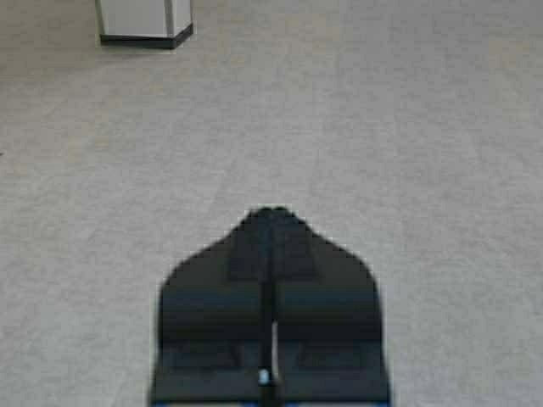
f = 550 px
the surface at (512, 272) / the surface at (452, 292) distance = 0.23 metres
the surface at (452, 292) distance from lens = 1.56 metres
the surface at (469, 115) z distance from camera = 2.75 metres
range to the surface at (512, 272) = 1.65 metres
